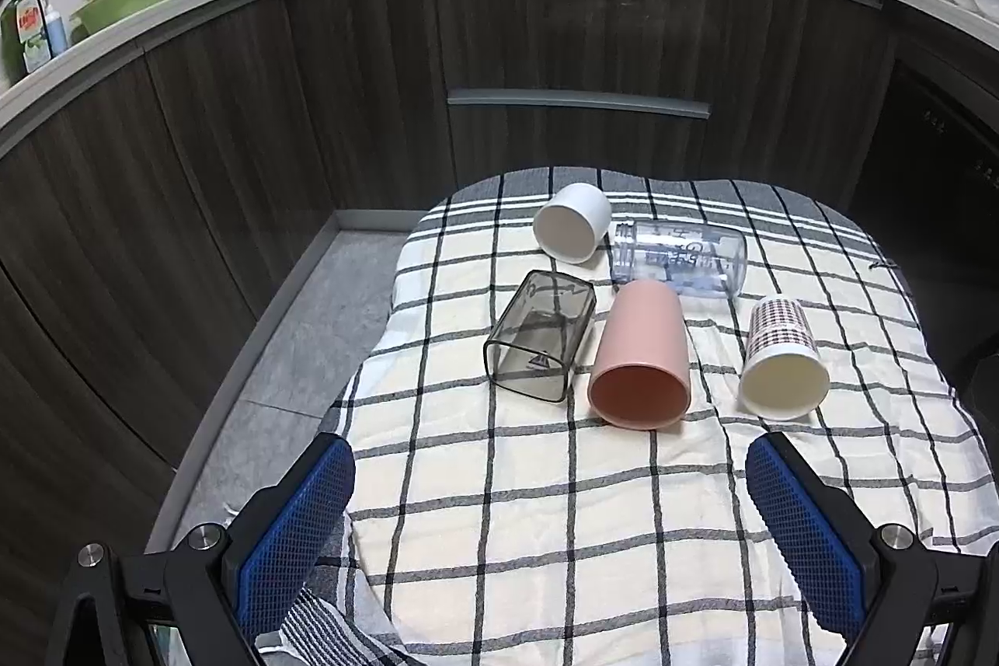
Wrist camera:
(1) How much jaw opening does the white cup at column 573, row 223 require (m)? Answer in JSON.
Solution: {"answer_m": 0.085}
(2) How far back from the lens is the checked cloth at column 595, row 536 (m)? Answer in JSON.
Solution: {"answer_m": 0.288}
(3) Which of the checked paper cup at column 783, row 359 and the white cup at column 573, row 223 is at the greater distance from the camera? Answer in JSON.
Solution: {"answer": "white cup"}
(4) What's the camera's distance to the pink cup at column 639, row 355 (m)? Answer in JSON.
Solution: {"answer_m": 0.312}
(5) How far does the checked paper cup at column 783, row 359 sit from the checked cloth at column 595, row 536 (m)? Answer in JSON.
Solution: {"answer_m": 0.182}
